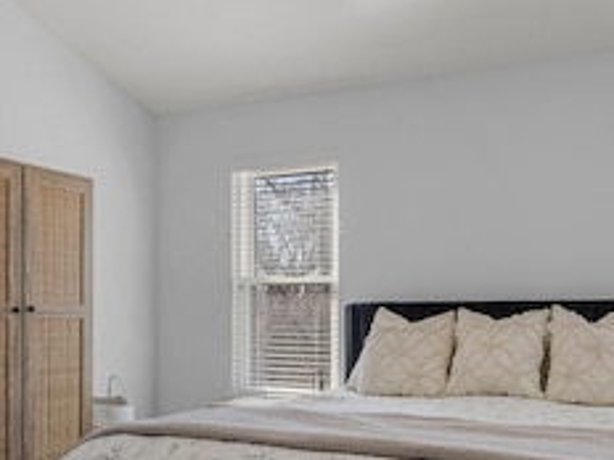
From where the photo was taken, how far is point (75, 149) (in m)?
4.35

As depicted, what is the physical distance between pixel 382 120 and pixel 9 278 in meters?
2.10

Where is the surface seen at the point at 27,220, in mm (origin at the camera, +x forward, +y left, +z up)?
(3451, 1250, 13)

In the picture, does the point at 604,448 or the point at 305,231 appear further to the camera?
the point at 305,231

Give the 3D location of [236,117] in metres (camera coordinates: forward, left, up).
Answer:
(4.65, 0.41, 0.66)

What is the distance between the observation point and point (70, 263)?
370 centimetres

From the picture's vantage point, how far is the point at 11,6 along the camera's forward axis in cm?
408

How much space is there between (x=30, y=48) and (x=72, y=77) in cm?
30

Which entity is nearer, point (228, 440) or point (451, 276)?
point (228, 440)

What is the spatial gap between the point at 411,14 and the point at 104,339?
8.36 ft

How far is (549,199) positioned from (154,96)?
2543 millimetres

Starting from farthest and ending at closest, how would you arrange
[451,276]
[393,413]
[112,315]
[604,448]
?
[112,315] > [451,276] > [393,413] > [604,448]

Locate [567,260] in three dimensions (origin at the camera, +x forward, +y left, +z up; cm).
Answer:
(348, -132, -16)

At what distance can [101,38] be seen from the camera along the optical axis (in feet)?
14.0

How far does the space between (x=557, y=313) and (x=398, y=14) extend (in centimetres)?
161

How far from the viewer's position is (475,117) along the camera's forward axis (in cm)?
385

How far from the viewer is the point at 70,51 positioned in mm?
4399

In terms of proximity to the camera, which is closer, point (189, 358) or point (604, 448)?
point (604, 448)

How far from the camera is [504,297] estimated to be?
11.9 feet

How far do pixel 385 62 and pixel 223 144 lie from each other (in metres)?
1.25

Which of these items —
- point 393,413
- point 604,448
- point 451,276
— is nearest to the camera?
point 604,448

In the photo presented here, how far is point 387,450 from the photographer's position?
1.70 metres

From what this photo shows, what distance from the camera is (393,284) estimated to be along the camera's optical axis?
13.0 ft
